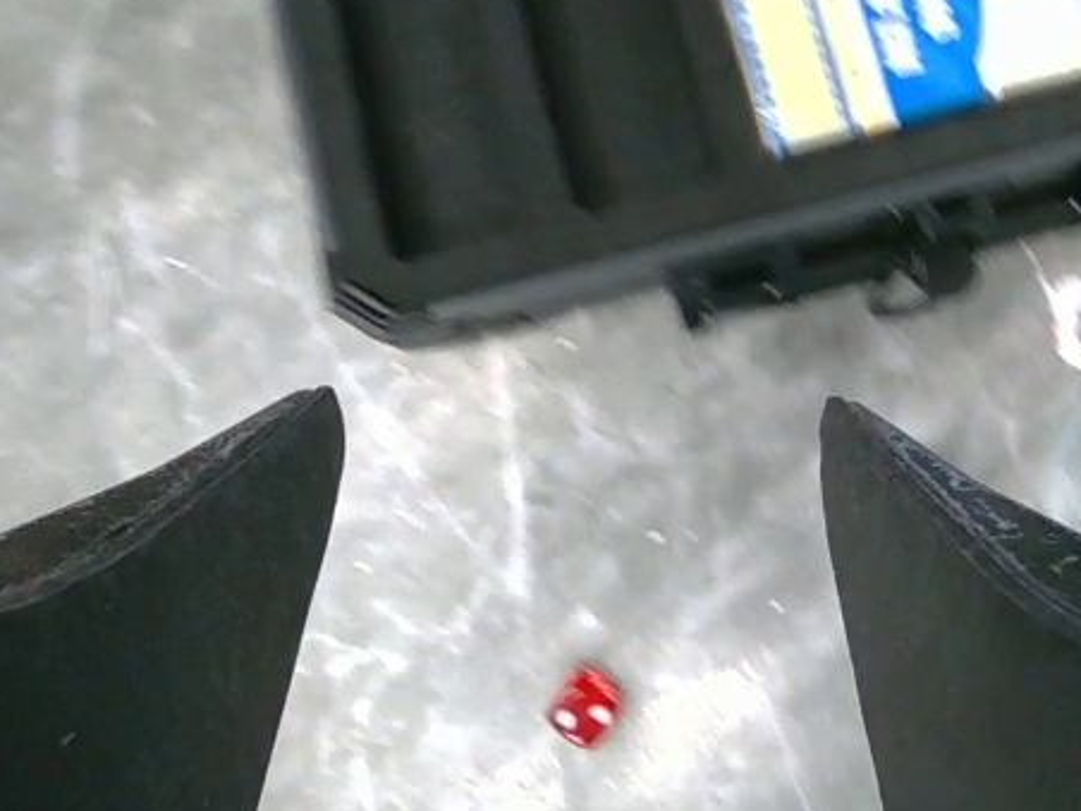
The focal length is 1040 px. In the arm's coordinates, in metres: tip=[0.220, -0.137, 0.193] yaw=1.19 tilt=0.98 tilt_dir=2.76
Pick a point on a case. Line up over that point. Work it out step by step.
Case: at (548, 171)
Going straight down, the gripper lands at: (592, 404)
Offset right in the image ~ -0.012 m
Offset up in the image ~ 0.062 m
Image right, in the arm's axes = (cos(yaw), sin(yaw)) = (cos(1.19), sin(1.19)) = (0.372, 0.928)
Image up, in the arm's axes = (-sin(yaw), cos(yaw)) = (-0.928, 0.372)
Move = offset right * image right + offset up * image up = -0.012 * (0.372, 0.928) + 0.062 * (-0.928, 0.372) = (-0.062, 0.012) m
New position = tip + move = (0.220, -0.137) + (-0.062, 0.012) = (0.158, -0.125) m
Length of the move = sqrt((-0.062)**2 + 0.012**2) = 0.063 m
Already lined up (within 0.02 m)? 0.063 >= 0.02, so no
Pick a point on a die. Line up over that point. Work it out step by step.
Die: at (589, 697)
Going straight down, the gripper lands at: (592, 404)
Offset right in the image ~ 0.001 m
Offset up in the image ~ -0.089 m
Image right, in the arm's axes = (cos(yaw), sin(yaw)) = (cos(1.19), sin(1.19)) = (0.372, 0.928)
Image up, in the arm's axes = (-sin(yaw), cos(yaw)) = (-0.928, 0.372)
Move = offset right * image right + offset up * image up = 0.001 * (0.372, 0.928) + (-0.089) * (-0.928, 0.372) = (0.083, -0.032) m
New position = tip + move = (0.220, -0.137) + (0.083, -0.032) = (0.303, -0.169) m
Length of the move = sqrt(0.083**2 + (-0.032)**2) = 0.089 m
Already lined up (within 0.02 m)? 0.089 >= 0.02, so no
